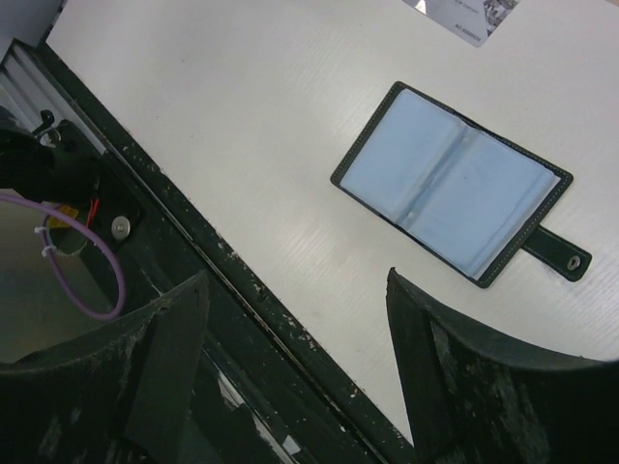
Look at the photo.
The distance between the lens and the card holder at (454,193) is 295 mm.
The distance between the lens and the surface at (549,269) is 273 mm.
The distance between the lens and the surface at (227,65) is 402 mm.
The distance between the lens and the surface at (25,109) is 545 mm.
The distance between the lens and the surface at (241,222) is 381 mm.
